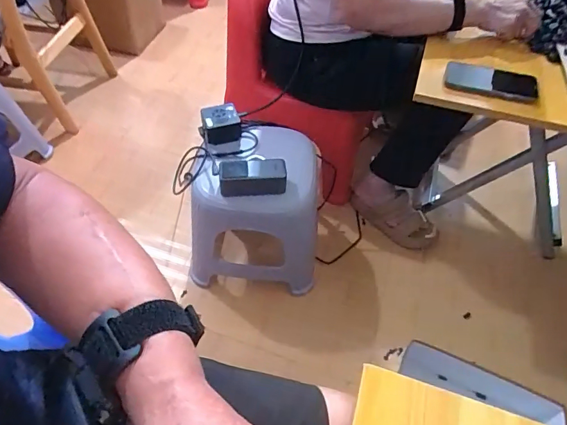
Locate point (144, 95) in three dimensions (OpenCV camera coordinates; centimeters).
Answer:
(-58.9, -49.4, 169.7)

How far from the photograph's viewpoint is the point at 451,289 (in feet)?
3.46

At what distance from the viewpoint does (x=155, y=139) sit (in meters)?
1.51

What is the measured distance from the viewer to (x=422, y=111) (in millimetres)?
1097

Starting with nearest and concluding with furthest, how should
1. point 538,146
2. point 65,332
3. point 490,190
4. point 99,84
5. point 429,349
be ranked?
point 65,332 < point 429,349 < point 538,146 < point 490,190 < point 99,84

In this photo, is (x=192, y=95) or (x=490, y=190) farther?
(x=192, y=95)

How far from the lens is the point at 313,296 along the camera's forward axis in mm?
1050

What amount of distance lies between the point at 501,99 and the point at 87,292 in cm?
72.0

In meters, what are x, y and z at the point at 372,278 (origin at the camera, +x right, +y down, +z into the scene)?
(0.226, 0.171, 1.071)

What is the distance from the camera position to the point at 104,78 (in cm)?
176.5

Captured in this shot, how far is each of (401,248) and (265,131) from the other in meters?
0.47

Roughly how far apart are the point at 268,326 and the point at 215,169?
0.43 metres

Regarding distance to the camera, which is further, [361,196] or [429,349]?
[361,196]

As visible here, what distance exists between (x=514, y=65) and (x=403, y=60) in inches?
10.71

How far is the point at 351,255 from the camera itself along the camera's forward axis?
1.12m

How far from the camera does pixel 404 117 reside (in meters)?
1.11

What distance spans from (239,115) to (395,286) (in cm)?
58.5

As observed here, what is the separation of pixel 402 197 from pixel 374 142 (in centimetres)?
18.2

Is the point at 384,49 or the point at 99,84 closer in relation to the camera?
the point at 384,49

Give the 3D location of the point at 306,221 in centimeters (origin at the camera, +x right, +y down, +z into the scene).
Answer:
(5.7, 2.4, 103.9)

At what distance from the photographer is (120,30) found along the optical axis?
1.68 meters

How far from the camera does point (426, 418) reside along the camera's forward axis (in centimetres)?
38.8

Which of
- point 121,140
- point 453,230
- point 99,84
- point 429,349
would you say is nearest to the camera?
point 429,349
